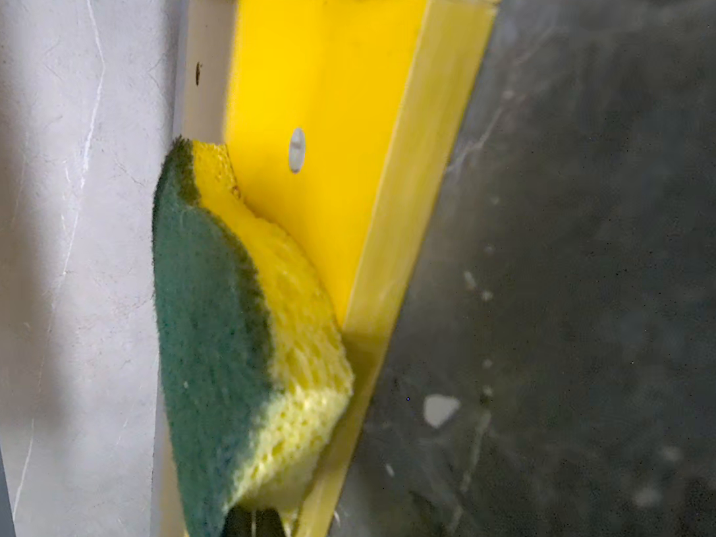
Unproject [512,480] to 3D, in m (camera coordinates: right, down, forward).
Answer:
(0.021, 0.029, 0.070)

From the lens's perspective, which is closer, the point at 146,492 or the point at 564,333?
the point at 564,333

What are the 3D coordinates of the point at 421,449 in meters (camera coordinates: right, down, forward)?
(0.011, 0.032, 0.087)

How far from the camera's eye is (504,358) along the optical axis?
2.81 inches

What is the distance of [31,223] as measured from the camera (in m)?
0.361

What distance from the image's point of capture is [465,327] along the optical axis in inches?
3.05

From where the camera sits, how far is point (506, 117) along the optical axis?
0.232 feet

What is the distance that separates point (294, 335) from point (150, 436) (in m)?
0.598

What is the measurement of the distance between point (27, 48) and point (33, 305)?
9.34 inches

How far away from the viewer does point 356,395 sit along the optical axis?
3.89 inches

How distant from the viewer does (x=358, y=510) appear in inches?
4.17

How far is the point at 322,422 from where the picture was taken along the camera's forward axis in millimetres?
84

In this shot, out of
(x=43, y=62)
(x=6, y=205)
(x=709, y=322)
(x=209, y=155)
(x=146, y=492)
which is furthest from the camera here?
(x=146, y=492)

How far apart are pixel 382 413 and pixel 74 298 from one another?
44.1cm

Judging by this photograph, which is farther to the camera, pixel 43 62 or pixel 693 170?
pixel 43 62

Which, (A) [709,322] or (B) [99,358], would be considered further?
(B) [99,358]

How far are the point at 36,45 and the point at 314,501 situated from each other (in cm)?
37.5

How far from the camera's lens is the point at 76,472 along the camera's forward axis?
1.775 feet

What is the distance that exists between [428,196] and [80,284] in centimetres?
44.7

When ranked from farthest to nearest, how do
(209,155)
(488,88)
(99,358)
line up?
(99,358)
(209,155)
(488,88)

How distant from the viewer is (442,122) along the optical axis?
76mm

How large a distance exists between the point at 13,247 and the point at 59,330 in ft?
0.346

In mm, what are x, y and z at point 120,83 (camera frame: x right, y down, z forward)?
(-201, -148, 343)
